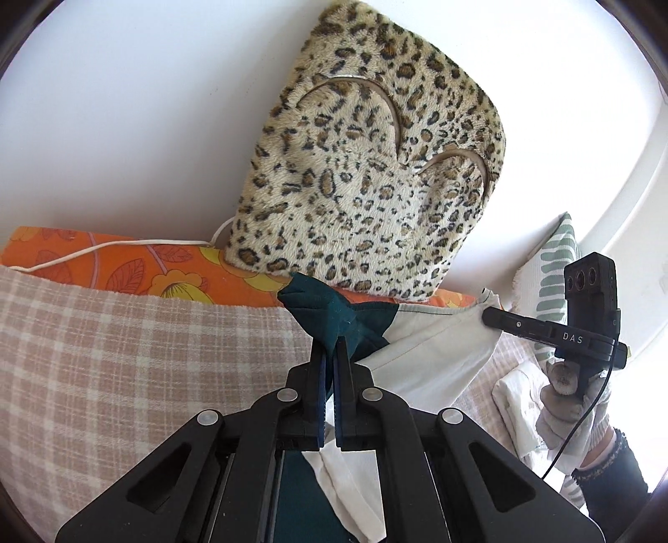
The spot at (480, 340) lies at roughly 218mm from the camera.
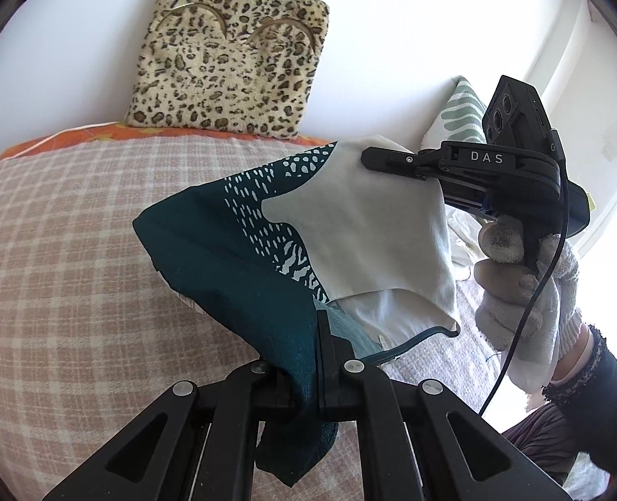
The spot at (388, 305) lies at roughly 201mm from the camera.
